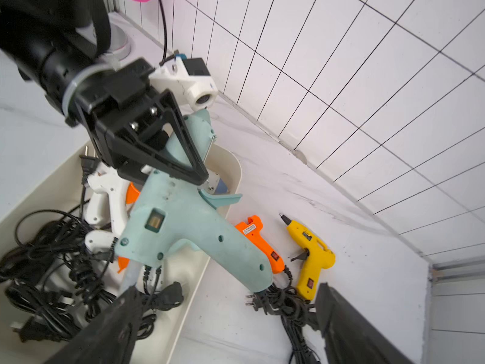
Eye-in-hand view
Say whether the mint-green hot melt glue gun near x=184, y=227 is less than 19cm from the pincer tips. Yes
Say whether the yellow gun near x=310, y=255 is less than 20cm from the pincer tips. No
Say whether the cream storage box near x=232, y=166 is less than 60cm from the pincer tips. Yes
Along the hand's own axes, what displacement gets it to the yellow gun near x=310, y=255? 15.2cm right, 21.1cm down, 23.7cm forward
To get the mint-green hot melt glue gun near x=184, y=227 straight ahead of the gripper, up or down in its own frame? Down
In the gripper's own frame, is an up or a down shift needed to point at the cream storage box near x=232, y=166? Down
